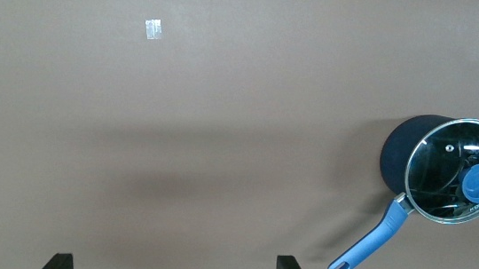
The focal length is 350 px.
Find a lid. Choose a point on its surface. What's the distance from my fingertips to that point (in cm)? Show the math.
Where the fingertips would meet: at (176, 261), depth ≈ 16.4 cm
Lid: at (442, 172), depth ≈ 51.8 cm
Forward = object depth - fingertip depth = 51.8 - 16.4 = 35.4 cm
Right of the fingertips ≈ 38.2 cm
Down from the fingertips ≈ 0.0 cm
Distance = √(forward² + right² + down²) = √(35.4² + 38.2² + 0.0²) = 52.1 cm
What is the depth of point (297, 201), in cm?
61.9
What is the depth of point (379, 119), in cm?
59.0
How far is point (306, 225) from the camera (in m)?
0.629
